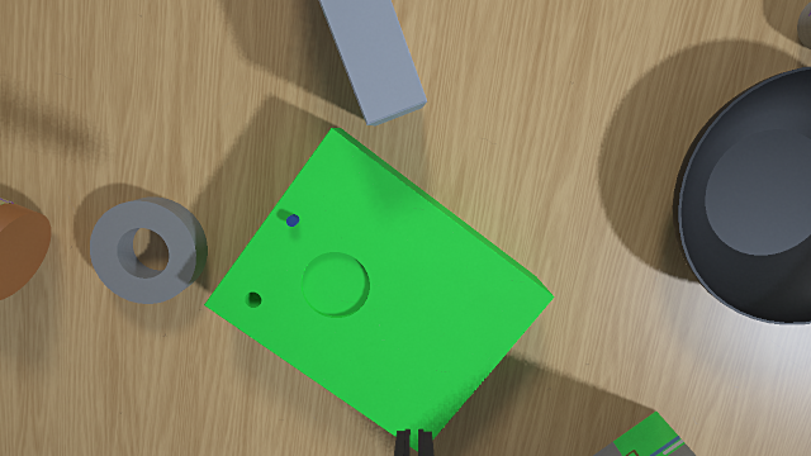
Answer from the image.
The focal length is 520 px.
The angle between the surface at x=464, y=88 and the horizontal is 0°.
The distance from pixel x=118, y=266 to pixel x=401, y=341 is 18 cm.
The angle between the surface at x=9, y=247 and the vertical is 0°.
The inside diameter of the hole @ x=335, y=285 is 4 cm.
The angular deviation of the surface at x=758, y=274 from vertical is 61°.
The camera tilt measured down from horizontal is 79°.
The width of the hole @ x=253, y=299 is 1 cm.
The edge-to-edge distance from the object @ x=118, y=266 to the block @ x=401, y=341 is 2 cm.
